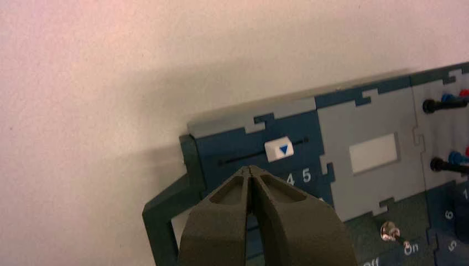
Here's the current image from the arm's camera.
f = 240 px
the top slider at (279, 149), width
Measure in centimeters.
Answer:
Roughly 2.0 cm.
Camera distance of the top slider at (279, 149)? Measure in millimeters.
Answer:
Approximately 171 mm.
